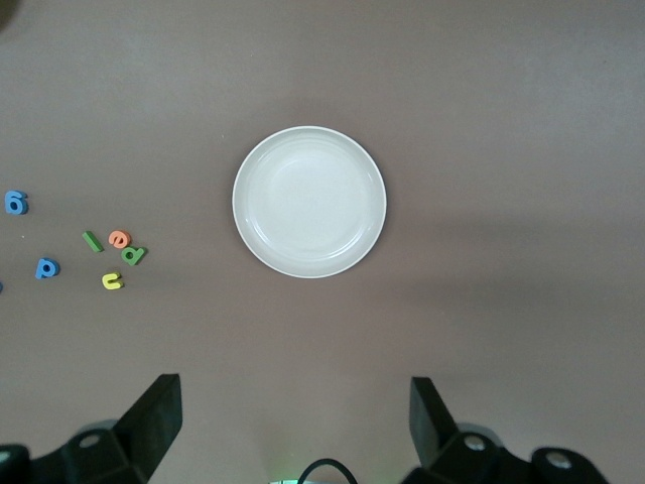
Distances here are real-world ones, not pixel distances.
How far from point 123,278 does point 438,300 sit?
1.510 ft

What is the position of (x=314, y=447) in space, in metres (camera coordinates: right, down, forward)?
(-0.017, 0.335, 0.638)

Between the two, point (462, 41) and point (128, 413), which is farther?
point (462, 41)

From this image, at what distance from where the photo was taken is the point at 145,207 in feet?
1.763

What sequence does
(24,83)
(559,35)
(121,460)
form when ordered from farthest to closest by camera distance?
(24,83), (559,35), (121,460)

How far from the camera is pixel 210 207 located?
535 millimetres

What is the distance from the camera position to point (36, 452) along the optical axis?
2.153 feet

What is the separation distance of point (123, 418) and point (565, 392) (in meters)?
0.670

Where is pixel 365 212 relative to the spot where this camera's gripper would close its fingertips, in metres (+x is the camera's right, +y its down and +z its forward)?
(0.064, -0.102, 0.357)

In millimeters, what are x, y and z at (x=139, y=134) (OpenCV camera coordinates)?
(-245, -144, 512)

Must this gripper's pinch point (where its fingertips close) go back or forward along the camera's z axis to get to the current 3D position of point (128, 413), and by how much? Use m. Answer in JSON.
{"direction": "back", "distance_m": 0.044}

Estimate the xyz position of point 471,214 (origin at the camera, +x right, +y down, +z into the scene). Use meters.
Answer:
(0.198, -0.040, 0.527)

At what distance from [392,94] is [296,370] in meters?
0.419

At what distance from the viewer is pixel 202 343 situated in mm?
593

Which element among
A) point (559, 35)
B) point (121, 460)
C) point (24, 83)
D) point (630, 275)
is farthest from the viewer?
point (630, 275)

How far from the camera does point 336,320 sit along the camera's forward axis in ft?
1.887

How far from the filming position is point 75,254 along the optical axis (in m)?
0.559

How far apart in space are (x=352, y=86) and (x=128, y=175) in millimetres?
321

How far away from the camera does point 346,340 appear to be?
1.914 feet

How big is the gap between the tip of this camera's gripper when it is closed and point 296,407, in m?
0.498

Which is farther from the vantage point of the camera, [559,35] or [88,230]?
[88,230]

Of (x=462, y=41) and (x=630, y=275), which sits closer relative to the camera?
(x=462, y=41)

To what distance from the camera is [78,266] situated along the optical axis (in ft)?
1.849

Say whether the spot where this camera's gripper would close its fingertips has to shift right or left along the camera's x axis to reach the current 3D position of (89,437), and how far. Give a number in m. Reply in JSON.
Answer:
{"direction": "left", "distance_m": 0.056}

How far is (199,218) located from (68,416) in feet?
1.370

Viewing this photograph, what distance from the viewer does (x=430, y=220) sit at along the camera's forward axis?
1.742 feet

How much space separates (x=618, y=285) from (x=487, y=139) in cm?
28.8
